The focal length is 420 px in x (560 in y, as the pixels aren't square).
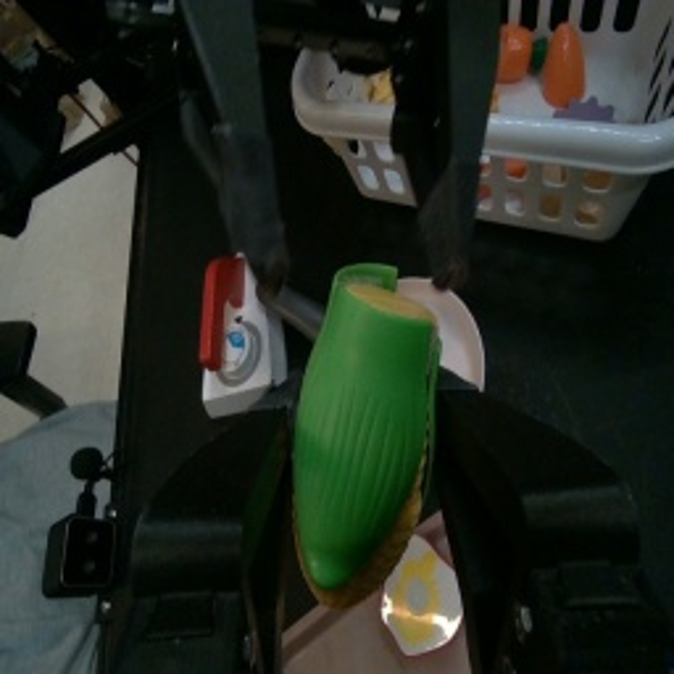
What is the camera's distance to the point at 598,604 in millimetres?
68

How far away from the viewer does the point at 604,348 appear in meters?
0.299

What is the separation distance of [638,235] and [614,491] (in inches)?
12.48

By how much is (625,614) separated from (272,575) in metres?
0.075

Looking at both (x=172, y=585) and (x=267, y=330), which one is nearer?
(x=172, y=585)

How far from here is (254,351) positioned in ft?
1.216

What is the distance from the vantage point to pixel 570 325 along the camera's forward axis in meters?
0.313

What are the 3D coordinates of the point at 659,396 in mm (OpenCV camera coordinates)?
(219, 29, 277)

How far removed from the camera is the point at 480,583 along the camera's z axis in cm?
10.2

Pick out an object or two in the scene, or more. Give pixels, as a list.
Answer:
- corn husk [356,396]
- white basket [488,132]

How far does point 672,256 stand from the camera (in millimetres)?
304

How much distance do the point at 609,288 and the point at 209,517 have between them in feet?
1.102

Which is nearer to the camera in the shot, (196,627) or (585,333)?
(196,627)

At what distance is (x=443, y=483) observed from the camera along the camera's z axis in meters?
0.117

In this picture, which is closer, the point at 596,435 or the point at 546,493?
the point at 546,493

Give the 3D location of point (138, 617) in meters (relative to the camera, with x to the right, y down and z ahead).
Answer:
(-0.034, 0.036, 0.070)

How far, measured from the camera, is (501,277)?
34.4 cm

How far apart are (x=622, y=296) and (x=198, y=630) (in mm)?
342
